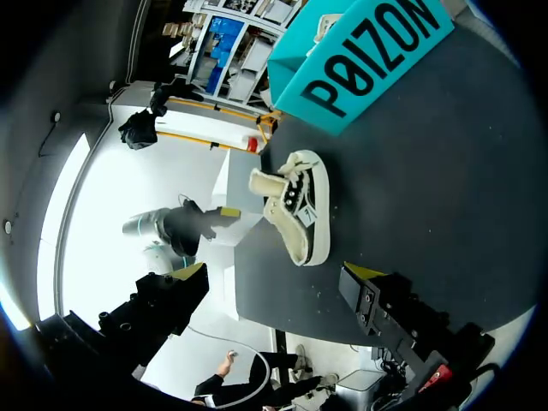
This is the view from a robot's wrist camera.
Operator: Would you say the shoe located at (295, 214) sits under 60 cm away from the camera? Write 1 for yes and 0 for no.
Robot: 1
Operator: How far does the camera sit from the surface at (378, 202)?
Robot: 25.1 cm
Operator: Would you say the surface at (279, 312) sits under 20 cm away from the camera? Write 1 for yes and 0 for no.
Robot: 0
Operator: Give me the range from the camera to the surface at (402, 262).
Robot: 19.6 cm
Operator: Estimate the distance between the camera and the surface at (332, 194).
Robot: 35.2 cm
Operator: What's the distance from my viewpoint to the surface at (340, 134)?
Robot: 34.8 cm
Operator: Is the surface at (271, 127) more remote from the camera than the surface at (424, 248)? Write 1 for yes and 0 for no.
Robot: 1
